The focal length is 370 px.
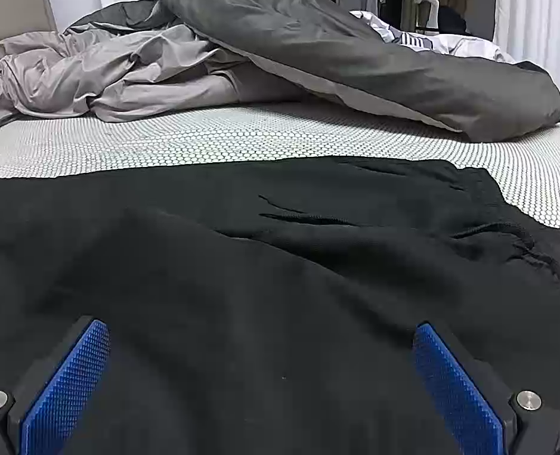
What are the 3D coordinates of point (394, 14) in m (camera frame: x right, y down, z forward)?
(1.285, -2.307, 3.383)

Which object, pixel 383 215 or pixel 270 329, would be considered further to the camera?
pixel 383 215

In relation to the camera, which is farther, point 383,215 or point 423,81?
point 423,81

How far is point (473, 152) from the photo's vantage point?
21.60 inches

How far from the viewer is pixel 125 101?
2.463ft

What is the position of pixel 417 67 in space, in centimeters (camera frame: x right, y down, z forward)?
(23.9, -26.9, 55.4)

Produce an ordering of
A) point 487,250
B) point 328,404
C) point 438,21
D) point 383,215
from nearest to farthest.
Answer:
point 328,404
point 487,250
point 383,215
point 438,21

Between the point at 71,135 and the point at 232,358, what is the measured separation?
0.725m

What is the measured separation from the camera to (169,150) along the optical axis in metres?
0.581

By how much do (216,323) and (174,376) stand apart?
0.034 metres

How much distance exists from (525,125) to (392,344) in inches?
26.19

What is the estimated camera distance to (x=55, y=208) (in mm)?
371

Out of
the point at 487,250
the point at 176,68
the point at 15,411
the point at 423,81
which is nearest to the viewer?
the point at 15,411

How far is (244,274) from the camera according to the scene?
19.0 centimetres

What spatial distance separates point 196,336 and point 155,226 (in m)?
0.068

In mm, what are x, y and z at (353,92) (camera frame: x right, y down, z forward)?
(133, -237, 609)

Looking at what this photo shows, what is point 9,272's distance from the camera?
219 millimetres

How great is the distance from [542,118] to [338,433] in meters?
0.795

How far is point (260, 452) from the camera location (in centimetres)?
13.8

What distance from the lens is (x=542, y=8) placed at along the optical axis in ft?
4.442

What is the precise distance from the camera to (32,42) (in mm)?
892

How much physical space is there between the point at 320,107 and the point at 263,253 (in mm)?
638

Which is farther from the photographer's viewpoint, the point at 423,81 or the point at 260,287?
the point at 423,81
